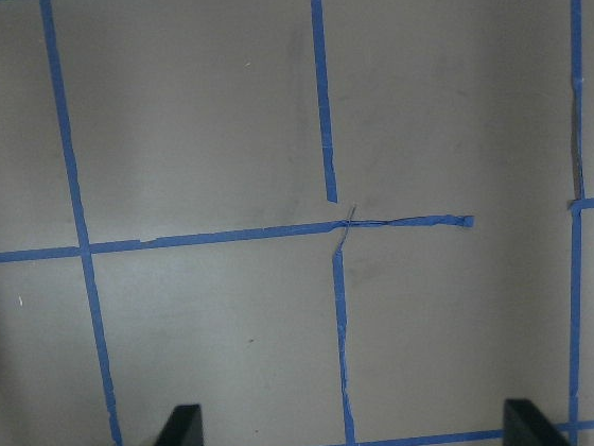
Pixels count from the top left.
- How far from the camera would you say the spot at pixel (220, 209) is in cm? Round it.
= 48
- distance camera the spot at pixel (563, 262)
Measure in cm. Round it.
= 48
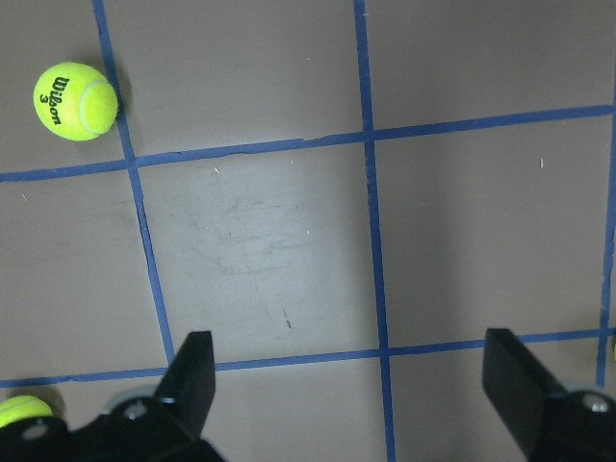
- How far from the camera would you say the spot at pixel (215, 438) is in cm? Round it.
= 54
- distance camera the spot at pixel (212, 380)
Measure in cm. Round it.
= 14
